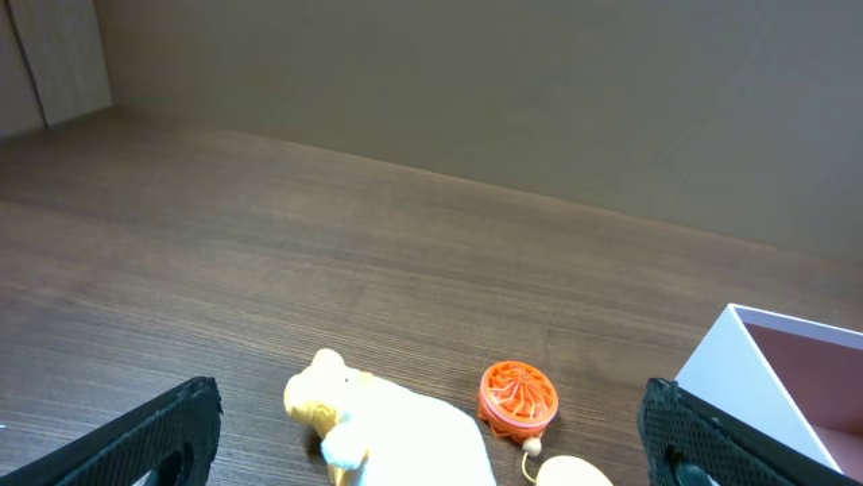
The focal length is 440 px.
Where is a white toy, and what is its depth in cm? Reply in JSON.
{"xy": [391, 432], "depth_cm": 20.1}
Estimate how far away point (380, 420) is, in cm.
21.0
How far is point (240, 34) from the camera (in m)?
0.568
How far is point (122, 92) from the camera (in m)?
0.634
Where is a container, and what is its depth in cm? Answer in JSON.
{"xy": [755, 385], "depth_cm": 25.2}
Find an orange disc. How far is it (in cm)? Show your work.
Pixel: (519, 397)
Endpoints: (479, 388), (555, 415)
Apparent size = sqrt((555 - 479)**2 + (415 - 388)**2) = 81 px
Actual size ~ 5.1 cm
Depth = focal length * actual size / apparent size = 440 * 5.1 / 81 = 27.7 cm
